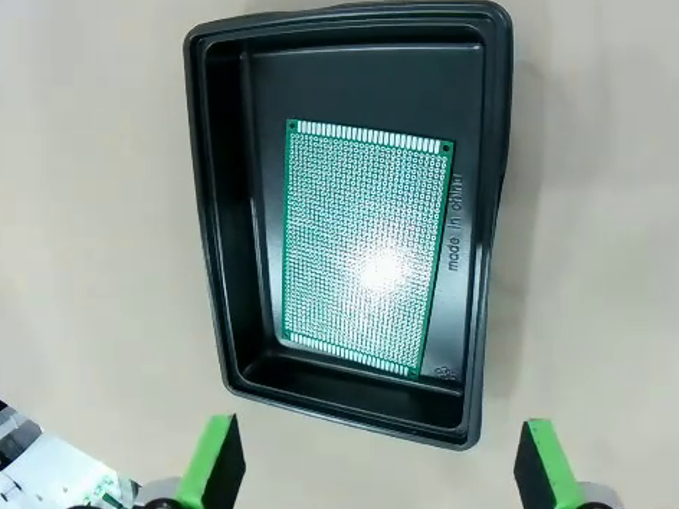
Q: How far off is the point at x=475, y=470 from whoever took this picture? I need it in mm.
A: About 264 millimetres
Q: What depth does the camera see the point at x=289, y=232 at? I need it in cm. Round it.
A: About 26 centimetres
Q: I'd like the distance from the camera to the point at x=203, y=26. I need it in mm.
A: About 206 millimetres
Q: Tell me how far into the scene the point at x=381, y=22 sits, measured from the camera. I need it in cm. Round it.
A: About 18 centimetres
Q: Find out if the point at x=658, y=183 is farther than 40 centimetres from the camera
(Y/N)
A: N
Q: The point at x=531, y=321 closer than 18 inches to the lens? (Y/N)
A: Y
